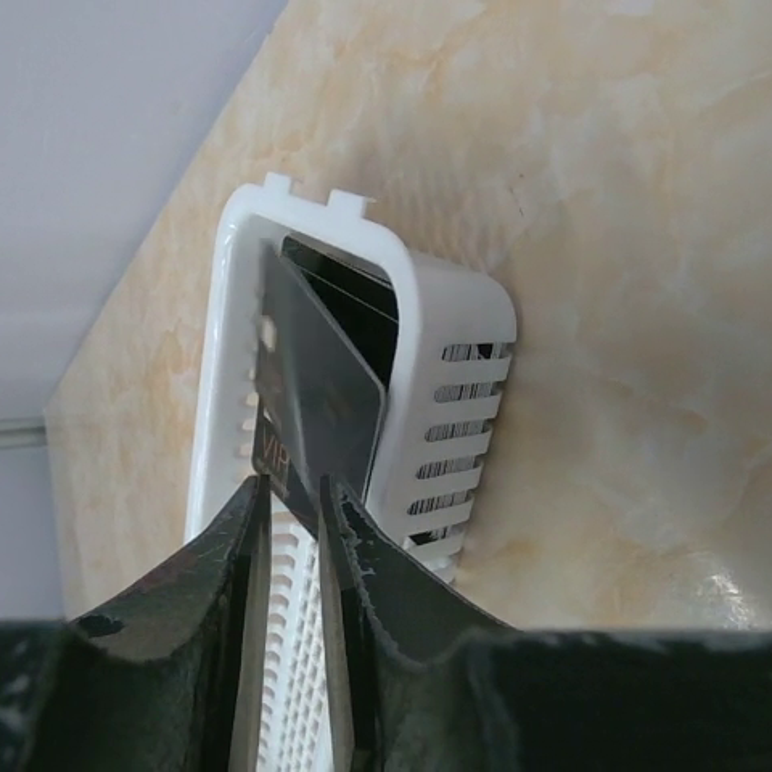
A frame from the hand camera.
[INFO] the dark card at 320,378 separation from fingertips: 4.8 centimeters
